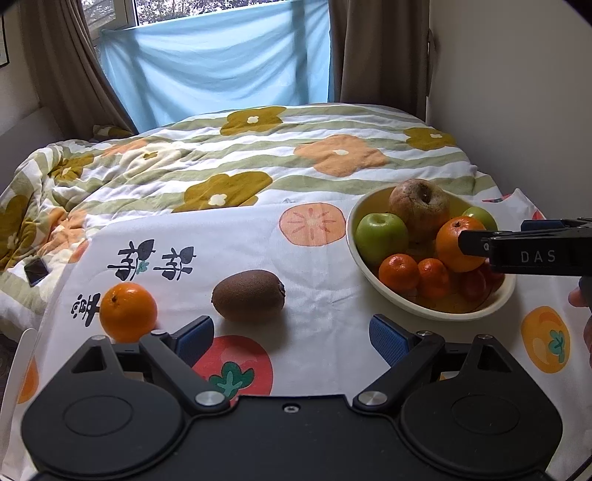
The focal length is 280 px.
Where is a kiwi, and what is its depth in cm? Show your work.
Location: (249, 296)
Opposite edges: (212, 297), (285, 294)
Span in the image = sqrt((285 - 212)^2 + (297 - 294)^2) = 73 px
Physical span ≈ 6.7 cm
Distance = focal length * physical span / span in the image = 280 * 6.7 / 73 = 25.7 cm
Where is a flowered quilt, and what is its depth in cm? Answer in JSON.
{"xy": [328, 151], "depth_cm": 84.5}
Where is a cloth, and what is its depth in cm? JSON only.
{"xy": [266, 54], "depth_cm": 120.0}
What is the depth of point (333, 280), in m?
0.279
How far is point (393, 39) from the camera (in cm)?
100.5
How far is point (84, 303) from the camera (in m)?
0.270
